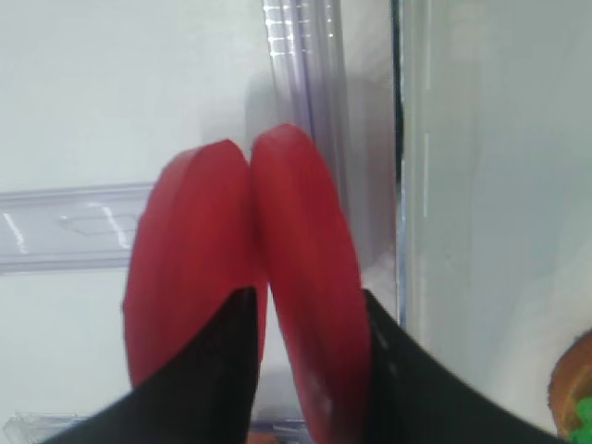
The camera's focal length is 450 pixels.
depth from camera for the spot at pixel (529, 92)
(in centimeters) About 13.6 centimeters.
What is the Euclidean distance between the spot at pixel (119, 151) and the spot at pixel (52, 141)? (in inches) It's about 1.0 inches.
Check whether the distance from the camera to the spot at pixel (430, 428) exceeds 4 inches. no
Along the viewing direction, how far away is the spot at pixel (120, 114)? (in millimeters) The camera is 155 millimeters from the spot at pixel (120, 114).
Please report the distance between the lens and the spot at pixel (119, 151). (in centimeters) It's about 16.1 centimeters away.
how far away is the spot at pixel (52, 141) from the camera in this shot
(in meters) Roughly 0.162 meters.
